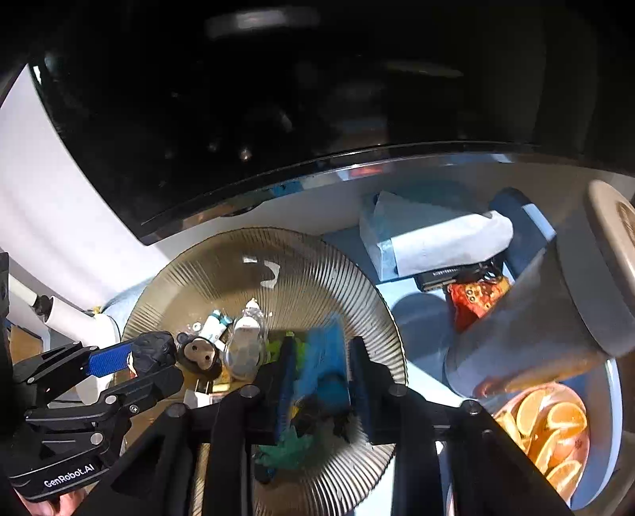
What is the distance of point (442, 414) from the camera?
6.0 centimetres

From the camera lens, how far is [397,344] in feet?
0.49

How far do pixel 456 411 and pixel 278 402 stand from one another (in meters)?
0.06

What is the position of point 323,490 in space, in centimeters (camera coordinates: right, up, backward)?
(0.2, -16.0, -13.5)

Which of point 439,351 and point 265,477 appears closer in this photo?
point 265,477

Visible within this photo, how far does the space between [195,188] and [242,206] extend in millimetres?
25

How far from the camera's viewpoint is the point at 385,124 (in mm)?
85

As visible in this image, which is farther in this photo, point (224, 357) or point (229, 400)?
point (224, 357)

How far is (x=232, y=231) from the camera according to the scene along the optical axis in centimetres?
21.9

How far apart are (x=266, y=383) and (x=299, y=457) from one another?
12.1 cm

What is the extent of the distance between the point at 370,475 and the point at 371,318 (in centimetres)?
11.5

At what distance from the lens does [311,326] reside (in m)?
0.23

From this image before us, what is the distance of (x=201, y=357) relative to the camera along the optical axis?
0.21 metres

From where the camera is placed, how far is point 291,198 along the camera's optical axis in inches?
9.58

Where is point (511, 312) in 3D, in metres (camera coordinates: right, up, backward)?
(0.102, -0.017, -0.100)

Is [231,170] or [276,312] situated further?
[276,312]

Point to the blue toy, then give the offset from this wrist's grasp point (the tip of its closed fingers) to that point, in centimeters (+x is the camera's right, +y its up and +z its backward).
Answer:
(327, 364), offset (0.4, -2.8, -5.1)

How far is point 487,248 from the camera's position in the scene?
20.1 cm
